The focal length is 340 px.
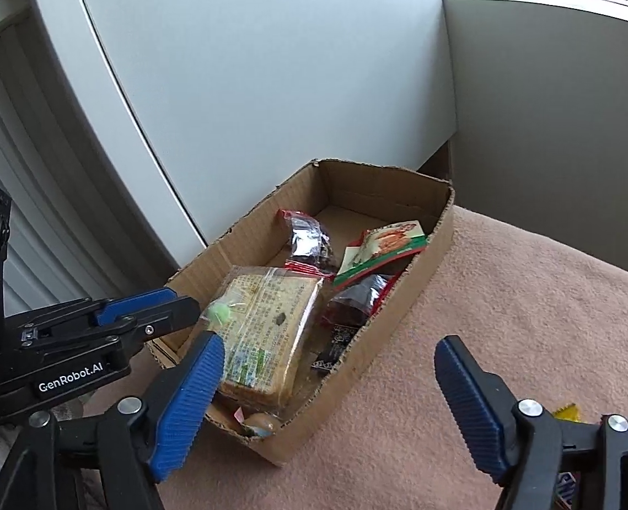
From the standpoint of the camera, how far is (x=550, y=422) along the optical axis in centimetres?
6.1

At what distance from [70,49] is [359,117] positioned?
391mm

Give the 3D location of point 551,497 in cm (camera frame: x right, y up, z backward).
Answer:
(4.6, -4.8, -4.1)

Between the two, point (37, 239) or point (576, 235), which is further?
point (576, 235)

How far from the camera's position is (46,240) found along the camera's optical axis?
1.092 ft

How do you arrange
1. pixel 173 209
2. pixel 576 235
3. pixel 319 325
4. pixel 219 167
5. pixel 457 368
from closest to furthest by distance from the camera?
pixel 457 368 → pixel 319 325 → pixel 173 209 → pixel 219 167 → pixel 576 235

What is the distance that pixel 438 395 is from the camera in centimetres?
21.2

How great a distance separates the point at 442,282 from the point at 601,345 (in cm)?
15.3

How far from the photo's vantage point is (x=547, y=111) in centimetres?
51.2

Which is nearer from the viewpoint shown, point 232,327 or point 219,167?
point 232,327

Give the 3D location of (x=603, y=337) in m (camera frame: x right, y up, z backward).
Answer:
(0.226, -0.067, -0.189)

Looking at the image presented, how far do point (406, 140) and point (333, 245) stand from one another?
1.102ft

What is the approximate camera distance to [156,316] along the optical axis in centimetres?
17.5

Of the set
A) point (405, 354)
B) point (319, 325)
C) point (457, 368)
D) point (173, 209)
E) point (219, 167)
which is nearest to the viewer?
point (457, 368)

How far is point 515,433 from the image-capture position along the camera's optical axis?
6.5 centimetres

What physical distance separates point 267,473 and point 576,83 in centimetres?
73.4

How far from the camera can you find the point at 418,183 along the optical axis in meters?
0.30

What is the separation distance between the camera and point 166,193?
30.4cm

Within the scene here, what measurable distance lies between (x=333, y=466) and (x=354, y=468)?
0.01 metres

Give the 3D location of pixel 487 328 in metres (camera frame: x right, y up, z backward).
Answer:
(0.134, -0.057, -0.235)

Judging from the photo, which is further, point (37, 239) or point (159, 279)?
point (159, 279)

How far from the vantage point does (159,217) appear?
30.6 cm

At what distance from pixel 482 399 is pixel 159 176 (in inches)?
12.22
